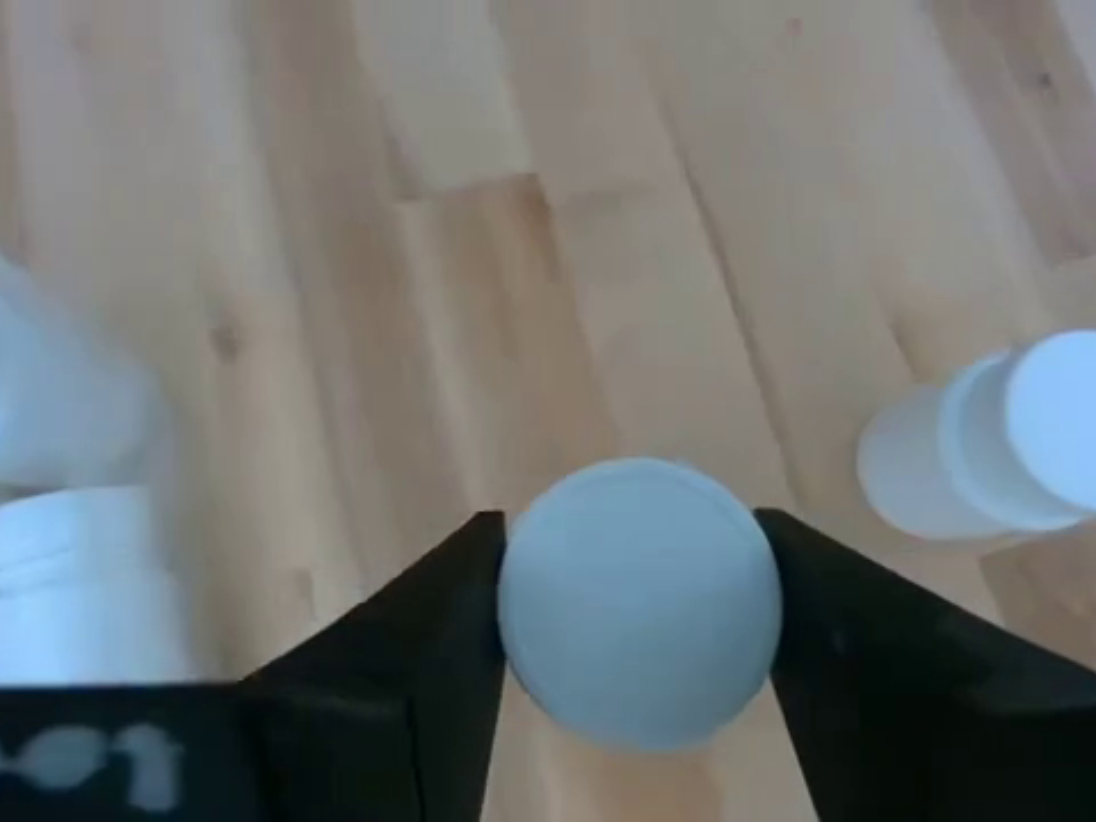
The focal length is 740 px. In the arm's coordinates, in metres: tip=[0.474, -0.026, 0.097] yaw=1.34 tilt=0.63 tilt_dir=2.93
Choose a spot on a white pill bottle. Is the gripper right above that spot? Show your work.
White pill bottle: at (640, 599)
Going straight down, the gripper lands at: (640, 547)
Offset right in the image ≈ -0.001 m
Offset up in the image ≈ -0.008 m
Image right, in the arm's axes = (cos(yaw), sin(yaw)) = (cos(1.34), sin(1.34)) = (0.229, 0.973)
Image up, in the arm's axes = (-sin(yaw), cos(yaw)) = (-0.973, 0.229)
Move = offset right * image right + offset up * image up = -0.001 * (0.229, 0.973) + (-0.008) * (-0.973, 0.229) = (0.008, -0.003) m
Goal = tip + move = (0.474, -0.026) + (0.008, -0.003) = (0.482, -0.029) m
Length of the move = sqrt(0.008^2 + (-0.003)^2) = 0.009 m
Lined up (within 0.02 m)? 0.009 < 0.02, so yes
